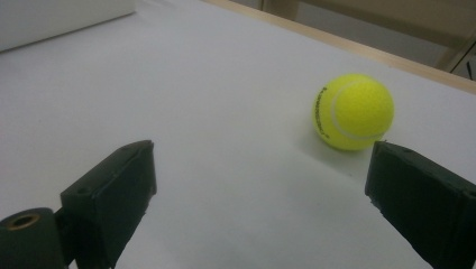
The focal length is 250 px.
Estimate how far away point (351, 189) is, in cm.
20.4
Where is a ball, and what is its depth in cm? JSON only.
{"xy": [353, 112], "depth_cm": 19.1}
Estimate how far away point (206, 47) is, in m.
0.35
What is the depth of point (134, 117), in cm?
24.3
